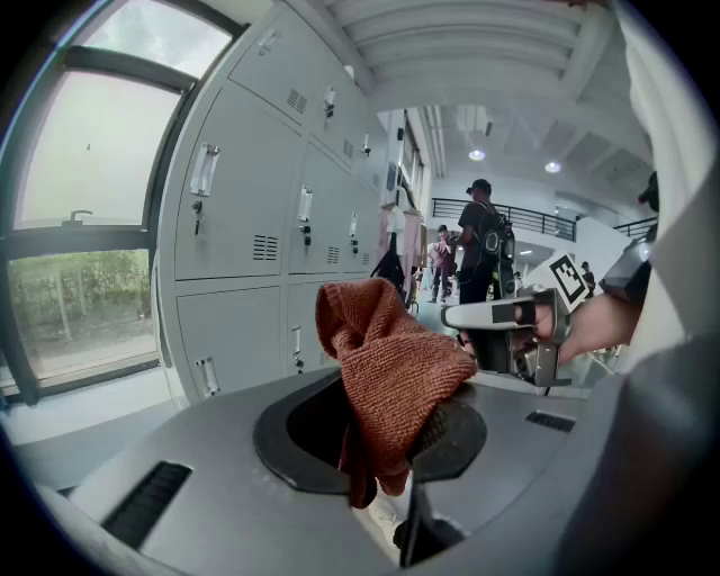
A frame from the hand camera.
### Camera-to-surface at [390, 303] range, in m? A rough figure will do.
0.10 metres.

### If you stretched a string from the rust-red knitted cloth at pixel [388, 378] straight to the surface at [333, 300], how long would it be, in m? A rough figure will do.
0.05 metres.

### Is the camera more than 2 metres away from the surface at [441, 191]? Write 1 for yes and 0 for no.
1

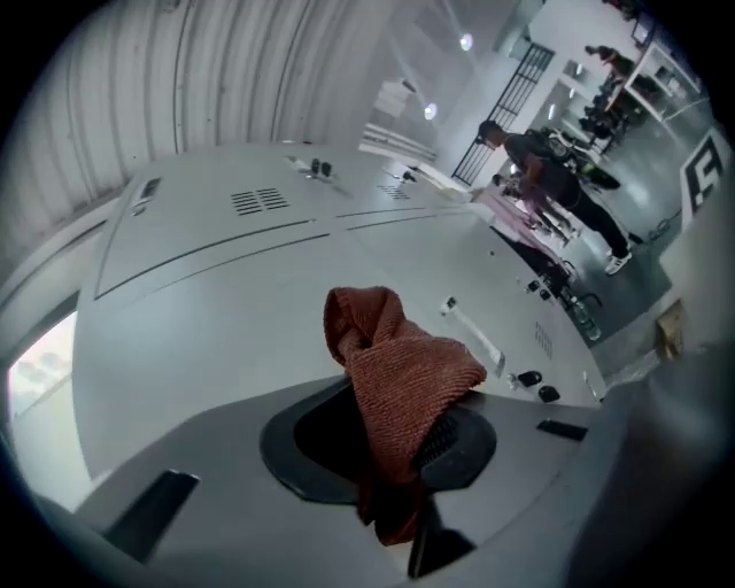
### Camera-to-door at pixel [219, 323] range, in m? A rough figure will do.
0.10 metres.

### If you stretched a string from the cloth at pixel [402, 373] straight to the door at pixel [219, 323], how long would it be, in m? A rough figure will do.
0.13 metres.

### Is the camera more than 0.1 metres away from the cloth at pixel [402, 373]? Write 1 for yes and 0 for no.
0

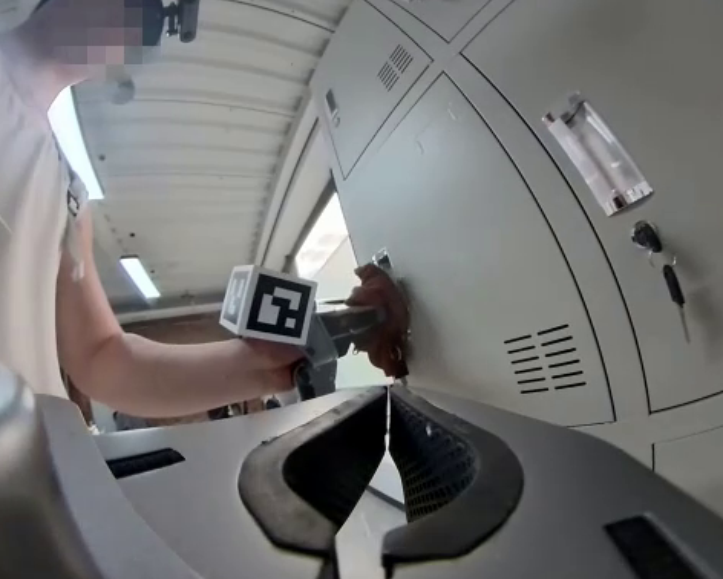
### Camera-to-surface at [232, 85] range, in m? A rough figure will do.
1.15 metres.

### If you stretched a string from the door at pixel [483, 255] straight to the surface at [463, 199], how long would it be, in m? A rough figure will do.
0.06 metres.

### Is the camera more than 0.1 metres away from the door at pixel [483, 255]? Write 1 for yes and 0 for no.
1

